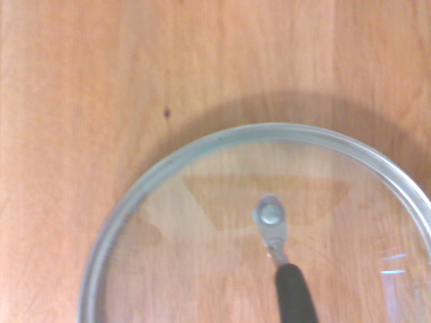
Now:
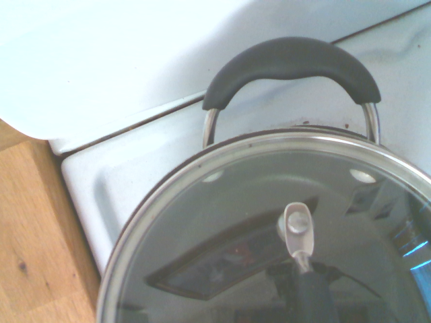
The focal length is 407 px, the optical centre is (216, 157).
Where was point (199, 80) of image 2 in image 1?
out of view
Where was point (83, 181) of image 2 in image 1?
out of view
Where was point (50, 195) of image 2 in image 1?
out of view
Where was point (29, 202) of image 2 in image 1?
out of view
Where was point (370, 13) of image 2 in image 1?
out of view
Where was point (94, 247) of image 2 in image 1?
out of view
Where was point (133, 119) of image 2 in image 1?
out of view
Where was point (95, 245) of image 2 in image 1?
out of view
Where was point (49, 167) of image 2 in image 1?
out of view
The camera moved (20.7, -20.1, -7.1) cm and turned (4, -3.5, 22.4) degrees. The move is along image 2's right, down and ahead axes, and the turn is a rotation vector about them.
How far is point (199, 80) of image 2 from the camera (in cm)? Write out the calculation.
Match in image 1: out of view, so can't triangulate
Depth ~ 26.9 cm
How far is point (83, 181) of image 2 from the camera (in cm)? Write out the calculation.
Match in image 1: out of view, so can't triangulate
Depth ~ 29.1 cm
